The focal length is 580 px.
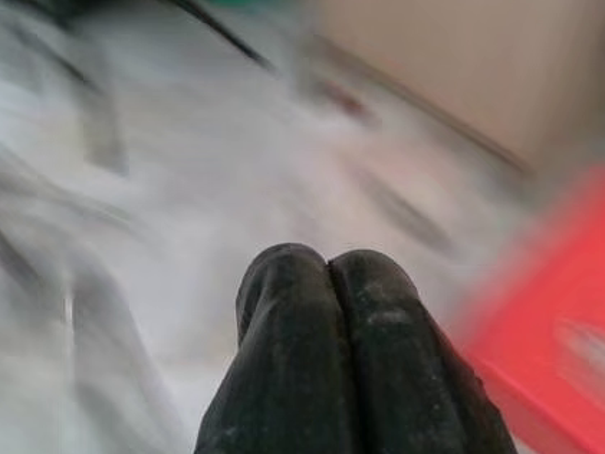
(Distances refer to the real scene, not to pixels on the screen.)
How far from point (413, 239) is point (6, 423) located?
74.9 cm

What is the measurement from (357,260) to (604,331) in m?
0.44

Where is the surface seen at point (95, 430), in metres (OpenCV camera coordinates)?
(-0.324, 0.319, 0.907)

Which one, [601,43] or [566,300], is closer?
[566,300]

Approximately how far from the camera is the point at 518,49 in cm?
89.0

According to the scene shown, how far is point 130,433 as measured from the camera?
0.90 m

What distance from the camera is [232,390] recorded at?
64 mm

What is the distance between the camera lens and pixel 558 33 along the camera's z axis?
2.716 feet

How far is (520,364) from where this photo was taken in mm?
445

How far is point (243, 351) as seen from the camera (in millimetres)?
68

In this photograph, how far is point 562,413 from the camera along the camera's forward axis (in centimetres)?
41.9

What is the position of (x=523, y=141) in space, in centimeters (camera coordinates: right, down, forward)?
(38.0, -14.7, 98.7)

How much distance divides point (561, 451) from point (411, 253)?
0.61 m

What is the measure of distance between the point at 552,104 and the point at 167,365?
74.8cm

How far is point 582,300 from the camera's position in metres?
0.47

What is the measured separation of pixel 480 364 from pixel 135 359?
0.68m

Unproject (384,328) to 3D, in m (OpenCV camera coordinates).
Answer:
(0.010, 0.012, 0.069)

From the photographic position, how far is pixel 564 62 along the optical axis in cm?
84.8

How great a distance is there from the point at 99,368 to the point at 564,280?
77.0 centimetres

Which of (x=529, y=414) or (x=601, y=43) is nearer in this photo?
(x=529, y=414)
